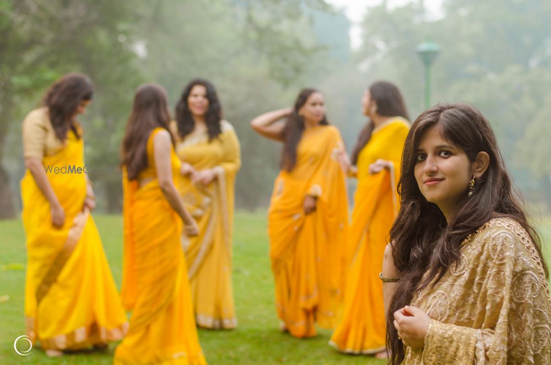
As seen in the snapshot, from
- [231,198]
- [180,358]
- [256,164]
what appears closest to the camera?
[180,358]

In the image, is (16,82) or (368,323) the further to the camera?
(16,82)

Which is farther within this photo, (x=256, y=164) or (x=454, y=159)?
(x=256, y=164)

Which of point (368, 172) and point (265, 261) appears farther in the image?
point (265, 261)

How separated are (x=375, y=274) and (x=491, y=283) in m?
3.48

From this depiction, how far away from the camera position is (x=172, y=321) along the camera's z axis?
4.60m

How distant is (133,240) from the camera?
4875 millimetres

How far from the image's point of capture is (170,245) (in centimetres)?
461

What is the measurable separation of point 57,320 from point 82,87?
5.73 feet

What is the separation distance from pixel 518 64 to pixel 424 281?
32.5m

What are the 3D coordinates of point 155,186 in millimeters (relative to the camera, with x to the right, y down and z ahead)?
(-831, 29, 4594)

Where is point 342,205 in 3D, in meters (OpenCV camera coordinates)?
(0.61, 0.21, 6.06)

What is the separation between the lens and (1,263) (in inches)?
366

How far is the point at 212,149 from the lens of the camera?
20.7 feet

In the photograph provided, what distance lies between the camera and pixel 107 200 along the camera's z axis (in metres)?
21.5

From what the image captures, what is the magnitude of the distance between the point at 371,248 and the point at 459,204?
3344mm

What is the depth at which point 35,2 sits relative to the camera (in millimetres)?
14312

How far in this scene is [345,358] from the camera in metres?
5.20

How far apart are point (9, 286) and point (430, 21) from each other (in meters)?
31.4

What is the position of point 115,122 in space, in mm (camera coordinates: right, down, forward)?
(-4682, -1749, 19469)

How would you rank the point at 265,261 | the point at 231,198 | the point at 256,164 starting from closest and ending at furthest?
the point at 231,198
the point at 265,261
the point at 256,164

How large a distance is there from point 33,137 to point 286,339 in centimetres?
267

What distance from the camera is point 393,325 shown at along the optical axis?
7.30ft
